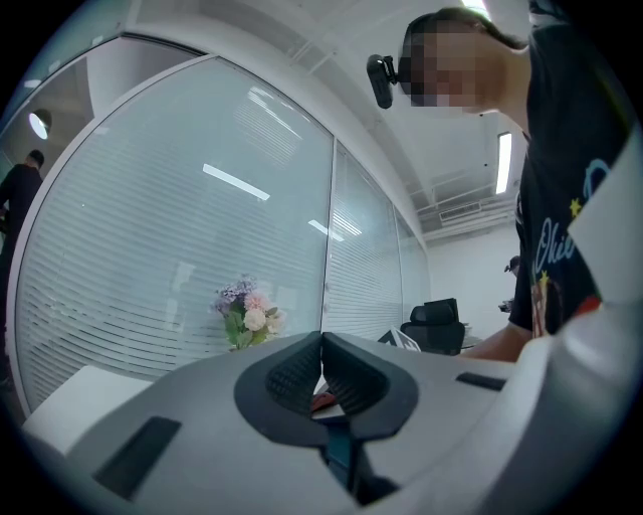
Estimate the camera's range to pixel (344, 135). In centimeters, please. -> 123.8 cm
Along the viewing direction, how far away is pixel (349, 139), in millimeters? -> 1300 mm
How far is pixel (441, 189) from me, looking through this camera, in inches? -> 100.2 in
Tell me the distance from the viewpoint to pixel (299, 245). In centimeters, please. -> 63.9 cm
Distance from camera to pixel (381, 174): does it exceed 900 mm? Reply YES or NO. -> YES
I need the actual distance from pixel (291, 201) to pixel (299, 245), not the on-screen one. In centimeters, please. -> 20.7 cm
